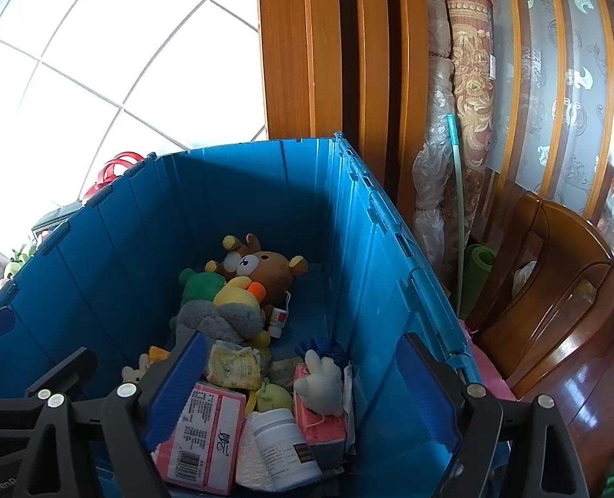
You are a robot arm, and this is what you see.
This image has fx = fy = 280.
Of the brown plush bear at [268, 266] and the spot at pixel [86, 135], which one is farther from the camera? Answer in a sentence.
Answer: That's the spot at pixel [86, 135].
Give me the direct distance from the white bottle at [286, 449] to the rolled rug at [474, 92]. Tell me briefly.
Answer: Approximately 107.1 centimetres.
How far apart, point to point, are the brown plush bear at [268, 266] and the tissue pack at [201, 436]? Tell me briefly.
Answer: About 34.0 centimetres.
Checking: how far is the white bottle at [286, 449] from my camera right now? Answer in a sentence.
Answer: Its depth is about 19.4 centimetres.
